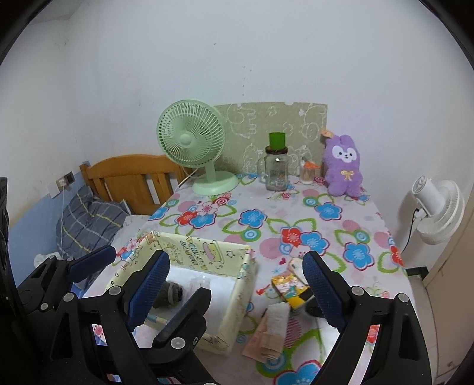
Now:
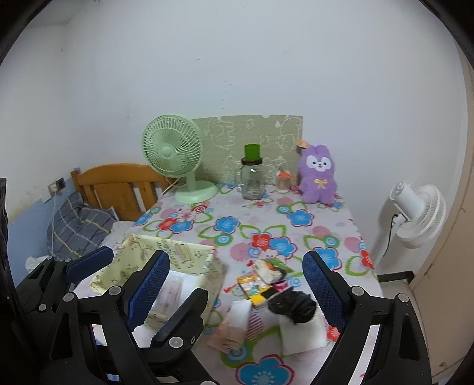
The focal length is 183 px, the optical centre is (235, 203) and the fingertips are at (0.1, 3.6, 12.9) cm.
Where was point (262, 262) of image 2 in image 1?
[299, 261]
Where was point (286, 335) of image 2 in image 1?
[325, 339]
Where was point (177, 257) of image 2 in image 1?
[205, 257]
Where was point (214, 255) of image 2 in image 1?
[251, 255]
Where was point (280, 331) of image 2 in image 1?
[319, 335]
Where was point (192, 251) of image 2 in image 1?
[223, 250]
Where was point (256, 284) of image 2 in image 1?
[292, 284]
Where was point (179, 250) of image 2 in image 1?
[208, 249]
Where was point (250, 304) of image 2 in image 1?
[288, 307]
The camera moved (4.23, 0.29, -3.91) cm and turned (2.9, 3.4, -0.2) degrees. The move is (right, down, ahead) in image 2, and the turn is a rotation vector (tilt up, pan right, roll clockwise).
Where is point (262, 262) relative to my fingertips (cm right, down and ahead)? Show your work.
Same point in image 1: (299, 261)
Lens distortion: too large to triangulate
Depth by eye ≈ 32.3 cm
Right of the camera ≈ 5.0 cm
Down from the camera ≈ 11.1 cm
From the fingertips = (right, down, depth) - fingertips = (5.0, 11.1, 32.3) - (0.1, 3.6, 12.9) = (4.9, 7.5, 19.4) cm
If I closed now, would that point be between the fingertips? no
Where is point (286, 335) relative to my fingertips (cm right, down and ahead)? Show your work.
Same point in image 1: (325, 339)
Lens distortion: too large to triangulate
Depth by eye ≈ 22.5 cm
Right of the camera ≈ 8.0 cm
Down from the camera ≈ 21.0 cm
From the fingertips = (right, down, depth) - fingertips = (8.0, 21.0, 22.5) - (0.1, 3.6, 12.9) = (7.9, 17.4, 9.6) cm
If I closed now, would that point be between the fingertips? no
